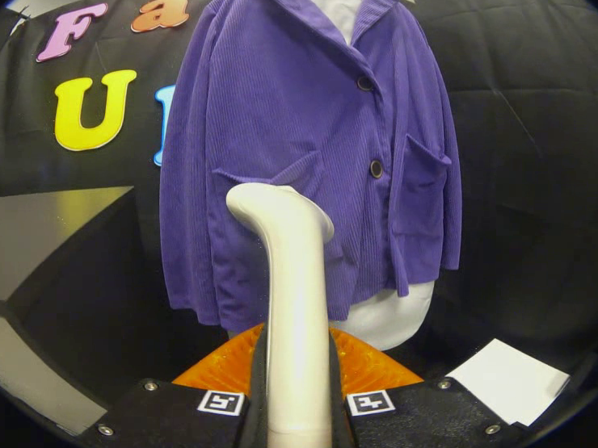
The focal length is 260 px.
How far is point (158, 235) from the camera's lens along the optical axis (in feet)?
2.555

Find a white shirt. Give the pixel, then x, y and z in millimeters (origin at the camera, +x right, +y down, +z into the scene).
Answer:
[391,317], at (135, 158, 350)

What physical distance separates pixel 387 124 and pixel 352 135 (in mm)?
51

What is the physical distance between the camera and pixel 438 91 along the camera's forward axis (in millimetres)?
306

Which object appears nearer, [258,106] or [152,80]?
[258,106]

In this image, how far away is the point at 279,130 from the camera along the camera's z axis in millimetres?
272

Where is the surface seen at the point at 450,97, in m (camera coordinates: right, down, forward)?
(0.476, -0.447, 0.636)

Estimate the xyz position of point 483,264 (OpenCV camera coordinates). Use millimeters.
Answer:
(524, 137, 614)

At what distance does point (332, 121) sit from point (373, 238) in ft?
0.537

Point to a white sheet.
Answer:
(511, 380)

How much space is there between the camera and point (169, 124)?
0.858 ft

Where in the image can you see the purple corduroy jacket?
(289, 138)

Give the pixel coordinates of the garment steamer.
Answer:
[296, 317]

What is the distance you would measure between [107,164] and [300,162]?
0.723 meters

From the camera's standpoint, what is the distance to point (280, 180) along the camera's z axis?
0.902ft

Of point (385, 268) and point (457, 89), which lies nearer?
point (385, 268)

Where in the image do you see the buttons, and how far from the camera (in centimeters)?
(375, 168), 29.3 centimeters

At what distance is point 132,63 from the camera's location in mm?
590

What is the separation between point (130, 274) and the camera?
0.878ft

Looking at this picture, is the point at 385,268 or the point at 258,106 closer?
the point at 258,106

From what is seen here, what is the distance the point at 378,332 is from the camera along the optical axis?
1.139 feet

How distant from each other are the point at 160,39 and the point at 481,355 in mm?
1469
